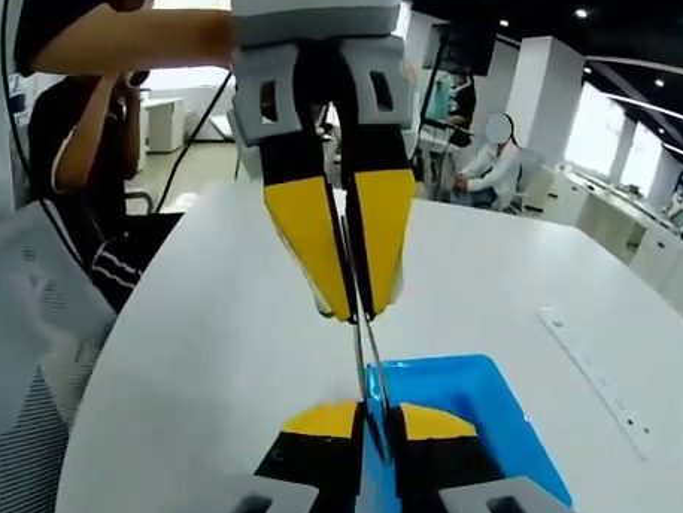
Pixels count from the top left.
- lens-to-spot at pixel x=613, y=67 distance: 2.60 m.
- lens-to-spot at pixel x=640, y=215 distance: 2.08 m.
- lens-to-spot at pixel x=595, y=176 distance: 3.82 m.
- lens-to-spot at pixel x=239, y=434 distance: 0.22 m.
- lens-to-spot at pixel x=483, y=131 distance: 2.03 m.
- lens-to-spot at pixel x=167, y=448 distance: 0.19 m.
